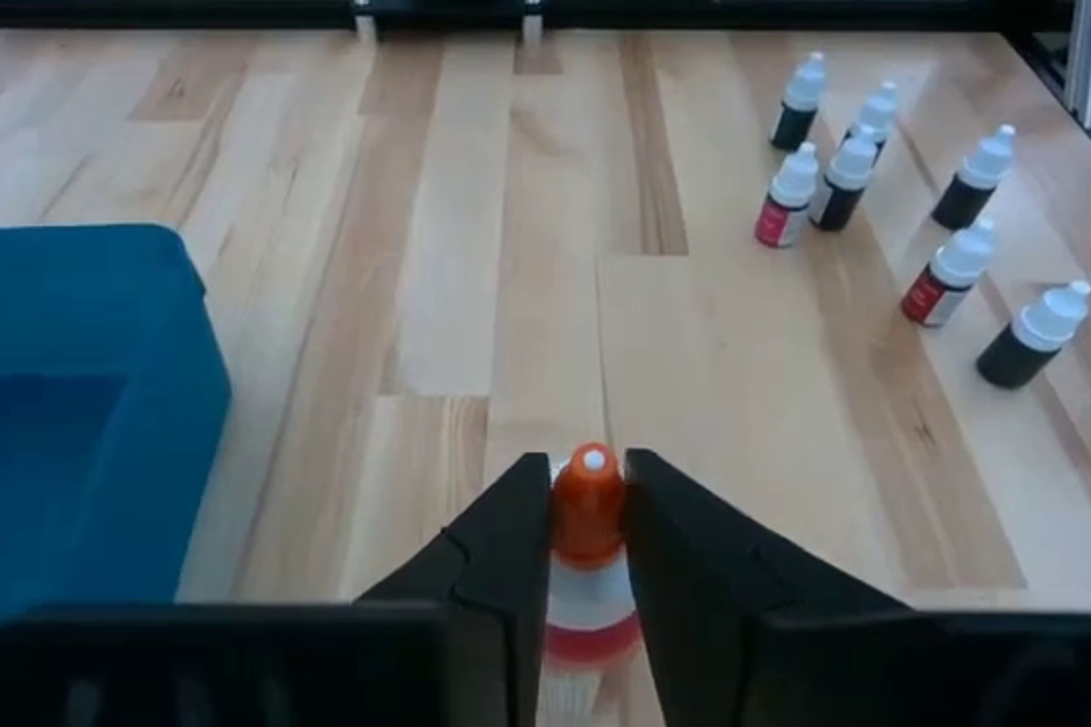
[request] Someone behind the camera has a finger on the orange-red cap at (588, 497). Should I tell them to slide it left or right to reach the bottle at (1037, 334)?
[reply] right
[request] Once the image is turned upside down by a half-turn rotation, is the bottle at (1037, 334) on the right or left of the orange-red cap at (588, 497)?
[reply] left
